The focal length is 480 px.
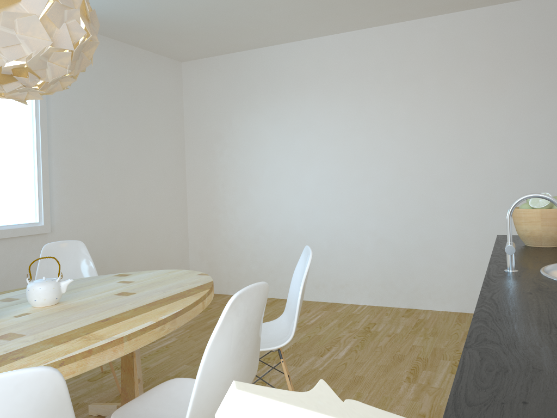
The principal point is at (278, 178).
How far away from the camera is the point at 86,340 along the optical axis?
1.59 meters

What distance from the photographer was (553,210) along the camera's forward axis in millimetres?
1700

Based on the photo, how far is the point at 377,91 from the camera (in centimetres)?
466

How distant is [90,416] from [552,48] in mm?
4297

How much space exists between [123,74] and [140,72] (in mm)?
255

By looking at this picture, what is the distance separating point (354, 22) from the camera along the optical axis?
4.51 m

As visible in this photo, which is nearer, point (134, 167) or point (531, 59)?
point (531, 59)

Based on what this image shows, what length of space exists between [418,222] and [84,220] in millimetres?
3049

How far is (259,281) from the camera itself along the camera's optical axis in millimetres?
5245

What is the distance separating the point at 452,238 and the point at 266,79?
2.49m

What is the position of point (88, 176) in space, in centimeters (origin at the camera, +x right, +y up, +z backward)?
(-172, 2, -437)

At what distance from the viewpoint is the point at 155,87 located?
5247 millimetres

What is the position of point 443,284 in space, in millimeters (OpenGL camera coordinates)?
(1508, -971, -4398)

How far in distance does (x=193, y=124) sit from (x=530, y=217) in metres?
4.39

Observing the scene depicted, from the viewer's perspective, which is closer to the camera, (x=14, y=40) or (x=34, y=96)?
(x=14, y=40)

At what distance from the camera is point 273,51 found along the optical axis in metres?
5.15

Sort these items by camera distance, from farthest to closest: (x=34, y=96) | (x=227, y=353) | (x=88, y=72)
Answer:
(x=88, y=72)
(x=34, y=96)
(x=227, y=353)

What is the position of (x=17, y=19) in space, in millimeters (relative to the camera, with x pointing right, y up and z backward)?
(-888, 541, -1636)

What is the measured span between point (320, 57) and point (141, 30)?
177cm

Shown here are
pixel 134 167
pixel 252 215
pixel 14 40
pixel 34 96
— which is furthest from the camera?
pixel 252 215

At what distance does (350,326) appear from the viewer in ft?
13.3

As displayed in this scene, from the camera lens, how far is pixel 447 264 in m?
4.38

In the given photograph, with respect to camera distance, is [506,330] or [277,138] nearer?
[506,330]
